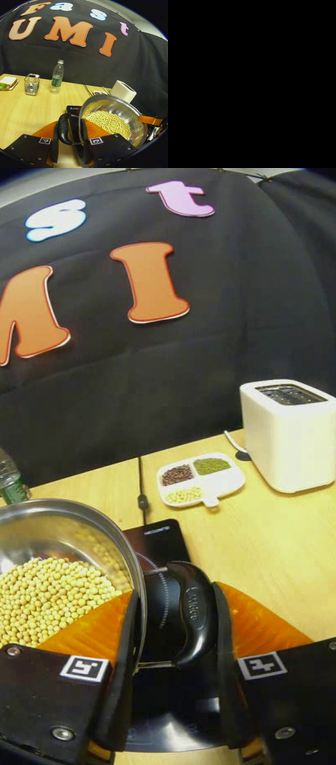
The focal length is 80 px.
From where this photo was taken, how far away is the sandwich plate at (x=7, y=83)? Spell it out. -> Twenty-six centimetres
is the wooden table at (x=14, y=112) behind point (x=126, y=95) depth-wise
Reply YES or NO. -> NO
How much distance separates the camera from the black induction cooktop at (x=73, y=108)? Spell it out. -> Thirty-one centimetres
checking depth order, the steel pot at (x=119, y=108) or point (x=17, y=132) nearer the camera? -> Point (x=17, y=132)
